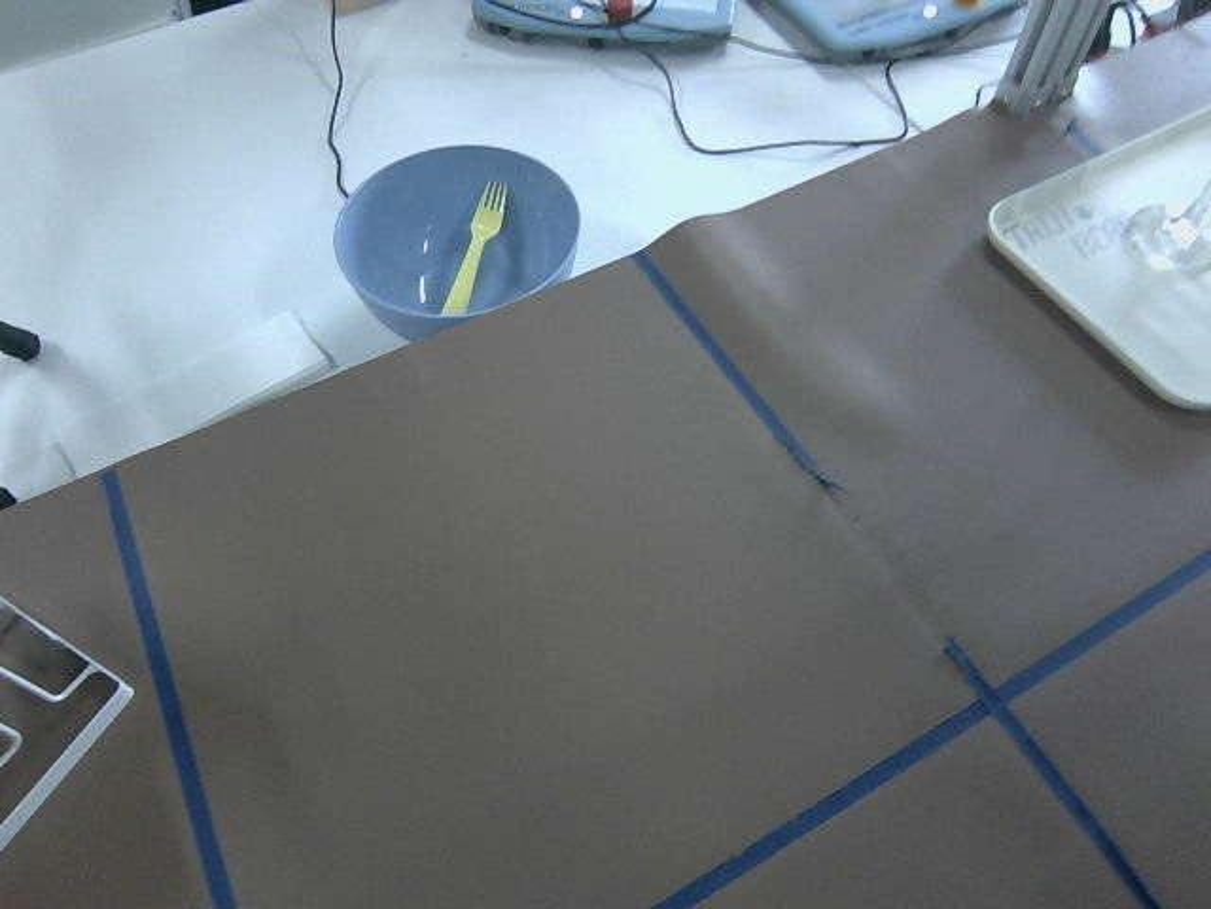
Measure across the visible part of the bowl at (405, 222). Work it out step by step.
Real size ≈ 20.0 cm
Opposite edges: (345, 275), (567, 187)
Size in pixels = √((567 - 345)² + (275 - 187)²) = 239 px
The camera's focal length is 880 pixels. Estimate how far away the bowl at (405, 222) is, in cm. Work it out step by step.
Distance = focal length × real size / size in pixels = 880 × 20.0 / 239 = 73.6 cm
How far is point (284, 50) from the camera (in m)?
1.040
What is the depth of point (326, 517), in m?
0.557
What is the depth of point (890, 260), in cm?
70.1
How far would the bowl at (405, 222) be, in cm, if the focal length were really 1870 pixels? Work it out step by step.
Distance = focal length × real size / size in pixels = 1870 × 20.0 / 239 = 156.5 cm
